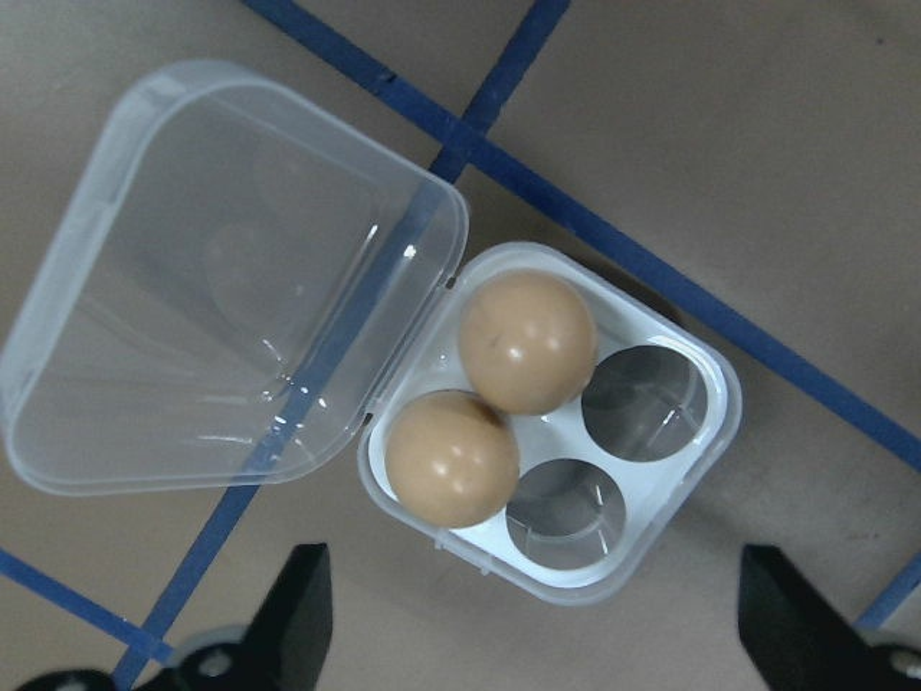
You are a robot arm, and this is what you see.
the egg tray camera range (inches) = 8.7
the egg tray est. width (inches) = 4.0
